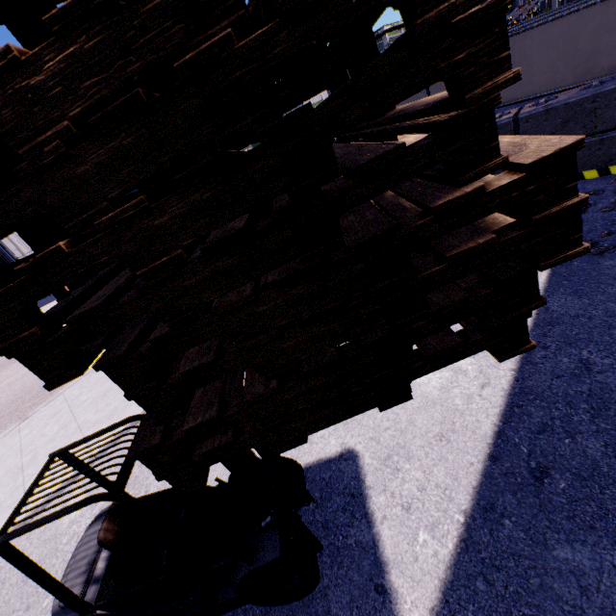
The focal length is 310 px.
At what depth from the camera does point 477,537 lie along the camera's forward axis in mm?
2963

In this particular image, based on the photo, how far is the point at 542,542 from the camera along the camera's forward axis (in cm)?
275

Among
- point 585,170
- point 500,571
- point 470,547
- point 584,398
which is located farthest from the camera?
point 585,170

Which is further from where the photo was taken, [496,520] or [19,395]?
[19,395]

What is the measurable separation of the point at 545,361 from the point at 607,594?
2482 mm

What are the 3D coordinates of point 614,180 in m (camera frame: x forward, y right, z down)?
(7.06, 7.03, -2.92)

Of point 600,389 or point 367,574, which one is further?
point 600,389

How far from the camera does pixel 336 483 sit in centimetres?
397

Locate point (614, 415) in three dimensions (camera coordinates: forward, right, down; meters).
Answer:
(3.32, 3.30, 1.16)

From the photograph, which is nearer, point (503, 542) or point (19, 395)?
point (503, 542)

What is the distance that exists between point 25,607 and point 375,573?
511cm

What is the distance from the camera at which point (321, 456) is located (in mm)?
4371

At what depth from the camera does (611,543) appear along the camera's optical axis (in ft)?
8.46

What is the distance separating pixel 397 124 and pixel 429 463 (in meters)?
3.70

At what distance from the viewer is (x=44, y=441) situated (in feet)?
25.7

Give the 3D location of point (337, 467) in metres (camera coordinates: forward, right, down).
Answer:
(4.14, 0.40, 2.14)

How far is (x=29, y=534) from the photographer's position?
18.2ft

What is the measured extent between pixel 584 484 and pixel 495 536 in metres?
1.00

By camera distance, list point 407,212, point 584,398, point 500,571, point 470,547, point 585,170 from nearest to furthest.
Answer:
point 407,212 < point 500,571 < point 470,547 < point 584,398 < point 585,170

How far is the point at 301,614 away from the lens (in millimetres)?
3039

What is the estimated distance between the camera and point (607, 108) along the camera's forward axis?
6.93 metres

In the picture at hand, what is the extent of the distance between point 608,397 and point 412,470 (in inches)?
92.7

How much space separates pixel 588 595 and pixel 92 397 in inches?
415
